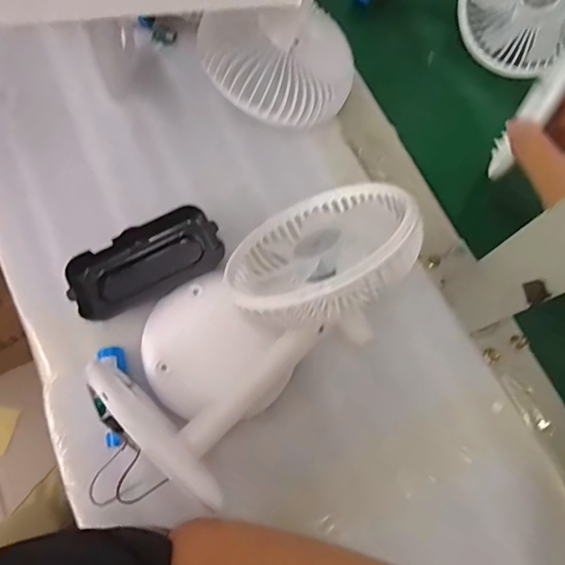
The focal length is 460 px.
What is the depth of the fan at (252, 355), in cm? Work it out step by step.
Edge pixels: (388, 183), (145, 458)
Real size: about 23.0 cm
Size in the image = sqrt((388 - 145)^2 + (458 - 183)^2) = 367 px
Depth = focal length * real size / size in the image = 460 * 23.0 / 367 = 28.8 cm
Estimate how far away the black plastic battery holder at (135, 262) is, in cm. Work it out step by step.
Edge pixels: (67, 297), (218, 227)
Real size: about 12.3 cm
Size in the image = sqrt((218 - 67)^2 + (297 - 227)^2) = 166 px
Depth = focal length * real size / size in the image = 460 * 12.3 / 166 = 34.1 cm
